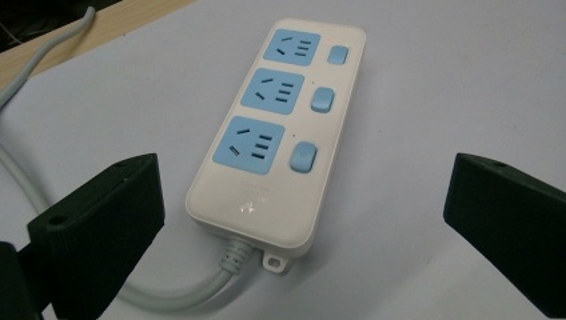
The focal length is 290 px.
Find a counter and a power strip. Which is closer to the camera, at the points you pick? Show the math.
Counter: pixel (433, 80), depth ≈ 21.6 cm
Power strip: pixel (280, 134), depth ≈ 16.9 cm
Compare the depths: 16.9 < 21.6
Closer: power strip
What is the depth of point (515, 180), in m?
0.071
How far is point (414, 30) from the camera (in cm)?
24.4
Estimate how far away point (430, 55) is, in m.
0.229
